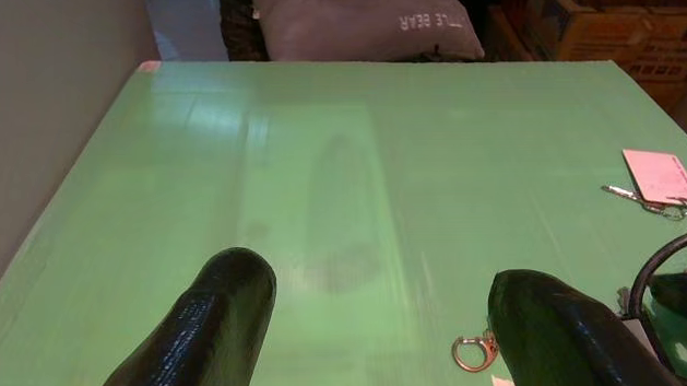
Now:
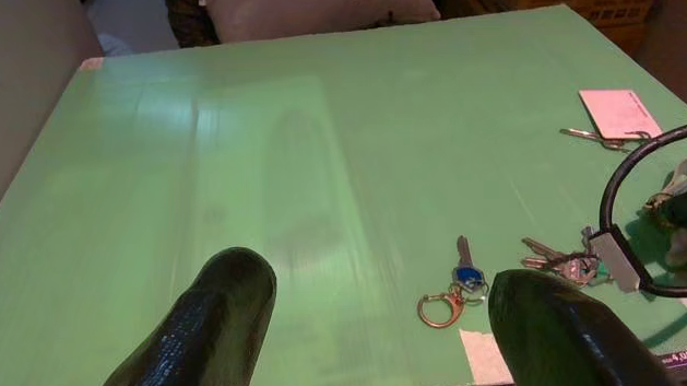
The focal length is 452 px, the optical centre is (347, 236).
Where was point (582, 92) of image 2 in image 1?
[626, 151]
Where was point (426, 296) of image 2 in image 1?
[461, 338]
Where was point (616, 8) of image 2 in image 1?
[657, 64]
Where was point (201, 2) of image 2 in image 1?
[255, 15]
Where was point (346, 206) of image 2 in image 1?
[387, 237]
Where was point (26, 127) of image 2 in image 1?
[86, 122]
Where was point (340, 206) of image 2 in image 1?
[381, 237]
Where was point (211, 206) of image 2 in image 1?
[256, 221]
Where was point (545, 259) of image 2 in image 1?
hidden
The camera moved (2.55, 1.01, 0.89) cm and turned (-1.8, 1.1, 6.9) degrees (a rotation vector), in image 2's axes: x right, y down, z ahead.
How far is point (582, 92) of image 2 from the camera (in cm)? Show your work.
Match in image 1: (626, 151)
Lens distortion: small
With the camera's turn undone = (626, 151) rotated by (1.8, -1.1, -6.9) degrees = (603, 105)
Disparity in x = 603 - 582 = 21 px
Pixels from centre = 603 - 347 = 256 px
Depth = (focal length * move right - pixels from centre * move ahead) / disparity = (452 * 2.55 - 256 * 0.89) / 21 = (1152.6 - 227.84) / 21 = 924.76 / 21 = 44.0 cm
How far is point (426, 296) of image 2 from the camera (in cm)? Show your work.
Match in image 1: (461, 338)
Lens distortion: small
With the camera's turn undone = (461, 338) rotated by (1.8, -1.1, -6.9) degrees = (462, 309)
Disparity in x = 462 - 426 = 36 px
Pixels from centre = 462 - 347 = 115 px
Depth = (focal length * move right - pixels from centre * move ahead) / disparity = (452 * 2.55 - 115 * 0.89) / 36 = (1152.6 - 102.35) / 36 = 1050.25 / 36 = 29.2 cm
